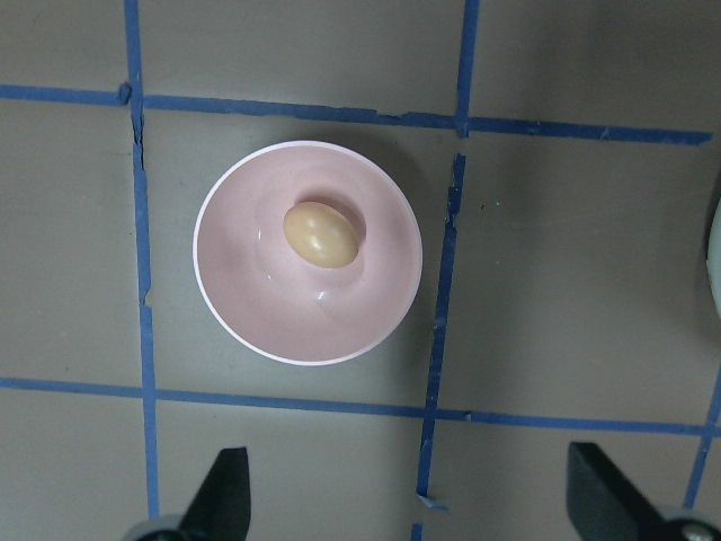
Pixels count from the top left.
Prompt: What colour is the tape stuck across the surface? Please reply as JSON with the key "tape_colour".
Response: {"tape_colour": "blue"}

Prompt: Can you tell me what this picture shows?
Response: A pink bowl with an egg-shaped, light tan object inside sits on a grey surface marked with a grid of blue tape, with dark gripper tips at the bottom and part of a pale rounded object at the right edge.

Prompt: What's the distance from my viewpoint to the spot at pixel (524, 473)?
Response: 39.4 cm.

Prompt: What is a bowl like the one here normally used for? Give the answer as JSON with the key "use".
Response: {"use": "holding or serving food"}

